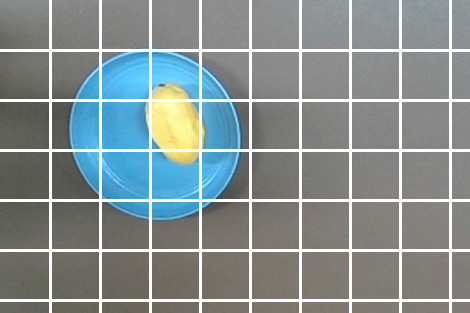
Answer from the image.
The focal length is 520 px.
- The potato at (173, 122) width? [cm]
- 5.3 centimeters
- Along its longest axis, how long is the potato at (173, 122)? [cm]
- 8.9 centimeters
